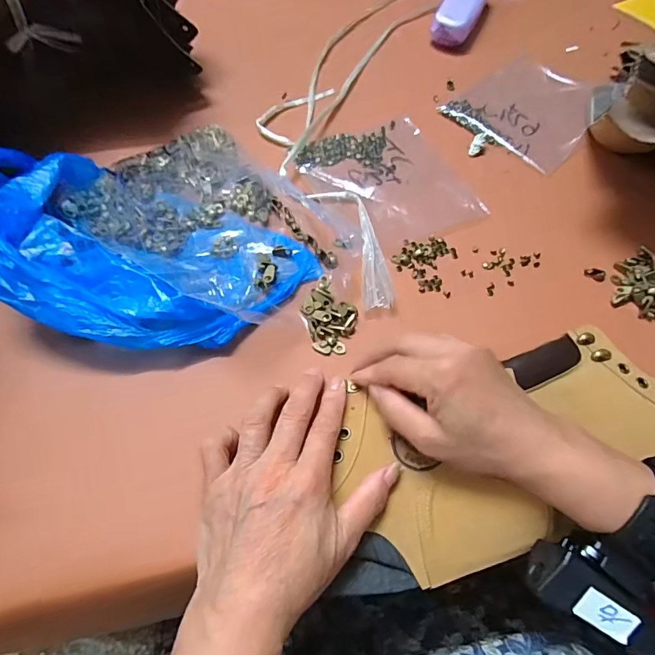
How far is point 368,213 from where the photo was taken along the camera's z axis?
396mm

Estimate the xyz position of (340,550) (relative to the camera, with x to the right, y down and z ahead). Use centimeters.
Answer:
(0.8, 12.4, 23.7)

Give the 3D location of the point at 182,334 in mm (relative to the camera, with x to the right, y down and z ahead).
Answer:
(-101, 5, 311)

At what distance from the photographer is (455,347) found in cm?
25.4

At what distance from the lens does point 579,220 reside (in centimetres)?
40.3

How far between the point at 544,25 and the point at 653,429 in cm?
55.4

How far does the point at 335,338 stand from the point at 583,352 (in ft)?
0.63

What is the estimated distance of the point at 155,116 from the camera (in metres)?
0.49

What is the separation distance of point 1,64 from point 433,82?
42.3cm

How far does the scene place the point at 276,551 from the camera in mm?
228

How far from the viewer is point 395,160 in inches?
17.27

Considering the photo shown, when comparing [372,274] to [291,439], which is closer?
[291,439]

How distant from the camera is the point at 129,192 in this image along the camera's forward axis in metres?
0.40

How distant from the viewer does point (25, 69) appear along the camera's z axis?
1.387ft

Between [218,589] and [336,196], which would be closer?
[218,589]

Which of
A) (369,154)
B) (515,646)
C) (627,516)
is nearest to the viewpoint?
(627,516)

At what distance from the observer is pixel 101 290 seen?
308 millimetres

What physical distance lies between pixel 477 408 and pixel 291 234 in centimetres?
22.5

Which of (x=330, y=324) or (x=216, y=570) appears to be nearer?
(x=216, y=570)

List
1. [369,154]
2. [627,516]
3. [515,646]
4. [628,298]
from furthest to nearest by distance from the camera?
1. [369,154]
2. [628,298]
3. [515,646]
4. [627,516]

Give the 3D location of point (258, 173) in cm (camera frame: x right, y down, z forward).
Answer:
(-6.4, -14.4, 41.8)

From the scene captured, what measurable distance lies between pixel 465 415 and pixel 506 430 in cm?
2.5

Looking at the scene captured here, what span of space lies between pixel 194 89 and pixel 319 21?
1.280 ft
